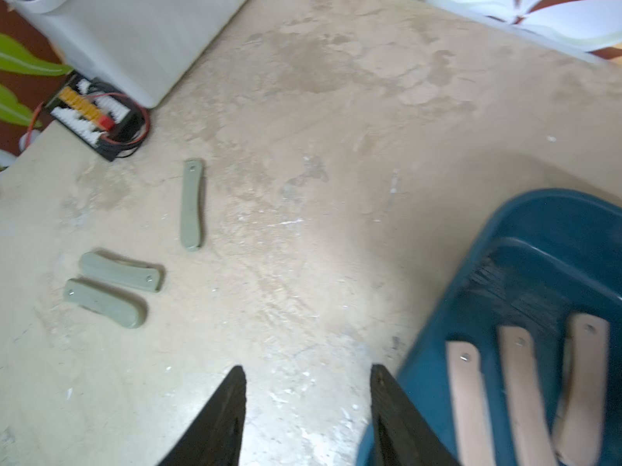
* **the surface at (315,96) or the surface at (340,323) in front:** surface at (340,323)
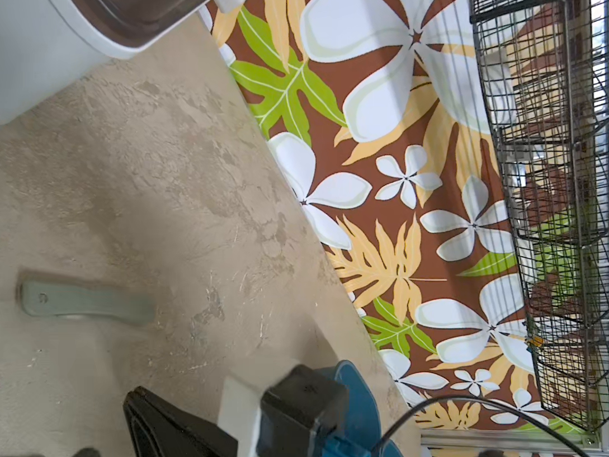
* **the surface at (260,179) or the surface at (433,243) in front:** surface at (260,179)
